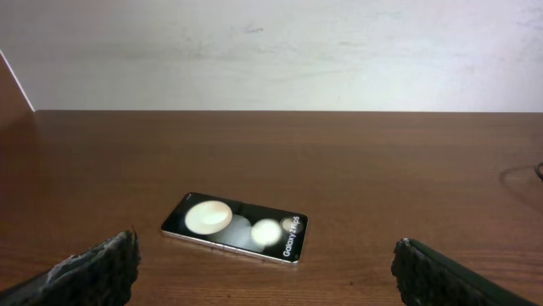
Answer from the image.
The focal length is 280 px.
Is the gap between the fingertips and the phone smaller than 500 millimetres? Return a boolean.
True
